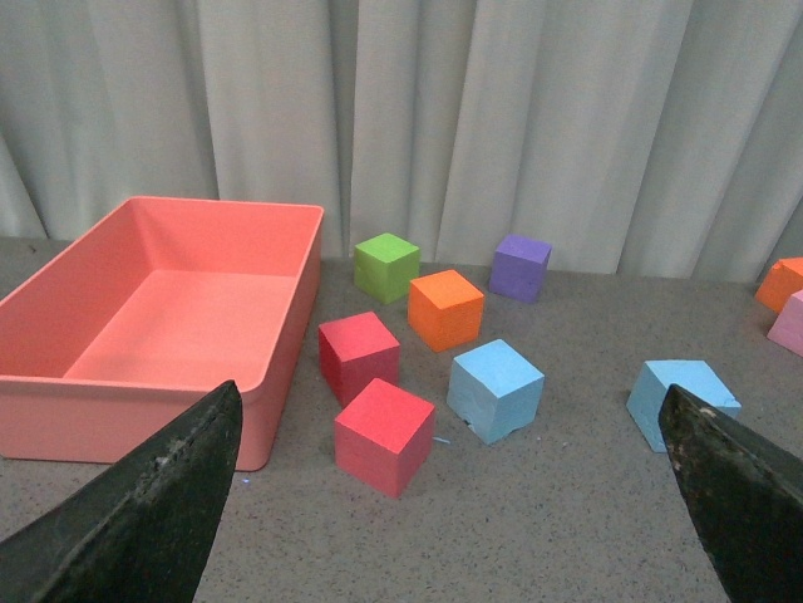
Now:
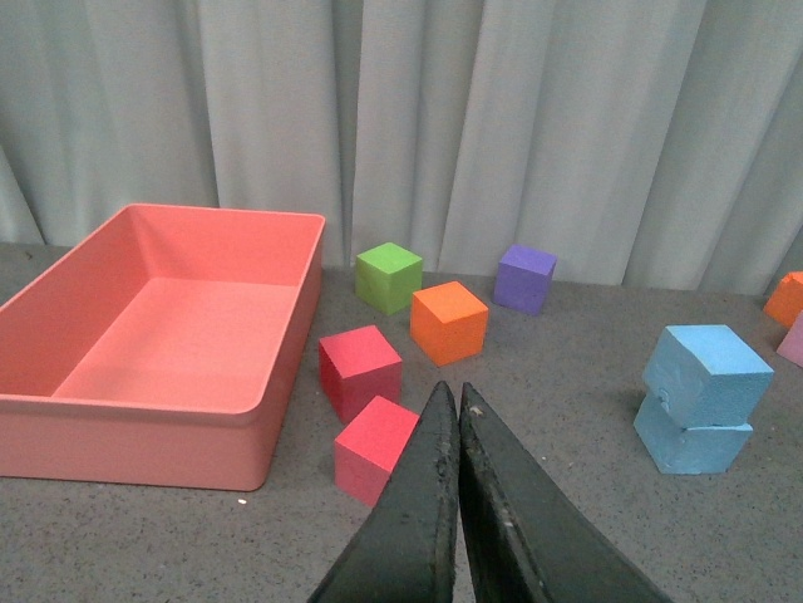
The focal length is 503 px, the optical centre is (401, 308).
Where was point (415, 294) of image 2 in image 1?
[413, 282]
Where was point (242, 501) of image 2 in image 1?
[246, 481]
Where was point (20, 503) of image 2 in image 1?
[31, 483]
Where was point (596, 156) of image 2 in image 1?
[589, 146]
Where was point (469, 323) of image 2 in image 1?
[466, 310]
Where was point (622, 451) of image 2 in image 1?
[615, 431]
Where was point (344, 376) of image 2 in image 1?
[343, 360]
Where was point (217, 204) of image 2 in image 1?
[217, 196]
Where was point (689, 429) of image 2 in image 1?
hidden
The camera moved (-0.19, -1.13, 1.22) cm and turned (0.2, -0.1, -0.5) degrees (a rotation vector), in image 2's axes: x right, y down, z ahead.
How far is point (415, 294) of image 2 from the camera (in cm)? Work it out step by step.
Same point in image 1: (413, 282)
Lens distortion: small
Corrected for the turn = (413, 282) rotated by (-0.2, 0.1, 0.5) degrees = (414, 284)
Parallax in y = 284 - 294 = -10 px
Pixels from centre = 284 - 308 = -24 px
Depth = (focal length · move down - pixels from centre · move ahead) / parallax = (503 · (-1.13) - (-24) · 1.22) / (-10) = (-568.39 - (-29.28)) / (-10) = -539.11 / (-10) = 53.9 cm
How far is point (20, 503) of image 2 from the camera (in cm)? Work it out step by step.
Same point in image 1: (31, 483)
Lens distortion: small
Corrected for the turn = (31, 483) rotated by (-0.2, 0.1, 0.5) degrees = (30, 482)
Parallax in y = 482 - 503 = -21 px
Pixels from centre = 482 - 308 = 174 px
Depth = (focal length · move down - pixels from centre · move ahead) / parallax = (503 · (-1.13) - 174 · 1.22) / (-21) = (-568.39 - 212.28) / (-21) = -780.67 / (-21) = 37.2 cm
